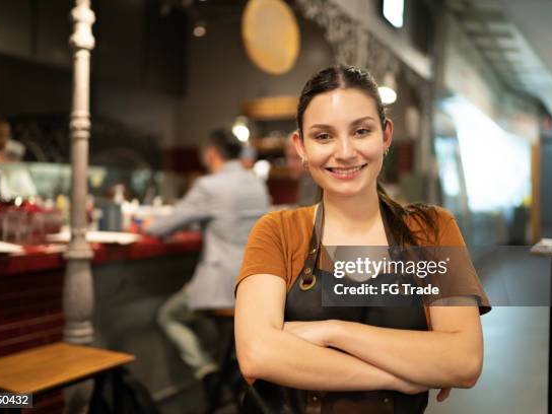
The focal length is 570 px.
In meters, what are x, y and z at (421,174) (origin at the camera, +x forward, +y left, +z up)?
(5.36, -1.35, 0.31)

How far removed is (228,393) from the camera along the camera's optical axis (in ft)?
11.5

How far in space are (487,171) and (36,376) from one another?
1517 mm

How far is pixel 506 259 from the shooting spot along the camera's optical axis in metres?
1.18

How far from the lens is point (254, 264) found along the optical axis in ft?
4.00

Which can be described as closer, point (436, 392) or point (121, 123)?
point (436, 392)

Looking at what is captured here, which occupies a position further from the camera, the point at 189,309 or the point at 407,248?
the point at 189,309

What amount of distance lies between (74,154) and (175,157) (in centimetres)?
568

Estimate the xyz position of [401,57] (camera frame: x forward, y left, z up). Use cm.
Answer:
(209, -45, 54)

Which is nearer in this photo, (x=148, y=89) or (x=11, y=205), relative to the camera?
(x=11, y=205)

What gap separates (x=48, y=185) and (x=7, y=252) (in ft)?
11.9

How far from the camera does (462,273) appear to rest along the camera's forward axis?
3.74ft

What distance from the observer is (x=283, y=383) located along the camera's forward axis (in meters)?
1.11

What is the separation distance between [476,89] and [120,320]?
2080 millimetres

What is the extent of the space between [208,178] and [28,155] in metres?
2.91

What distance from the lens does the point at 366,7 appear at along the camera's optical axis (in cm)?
230

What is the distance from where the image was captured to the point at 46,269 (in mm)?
2374

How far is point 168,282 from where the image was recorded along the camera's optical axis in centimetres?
341

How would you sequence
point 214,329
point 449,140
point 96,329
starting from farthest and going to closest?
point 214,329
point 96,329
point 449,140

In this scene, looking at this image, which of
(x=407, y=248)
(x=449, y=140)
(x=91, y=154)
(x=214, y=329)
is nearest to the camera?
(x=407, y=248)

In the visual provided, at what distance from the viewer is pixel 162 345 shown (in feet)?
10.9

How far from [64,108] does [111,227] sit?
9.84 ft

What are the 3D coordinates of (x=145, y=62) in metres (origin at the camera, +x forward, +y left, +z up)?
(6.58, 1.50, 1.67)
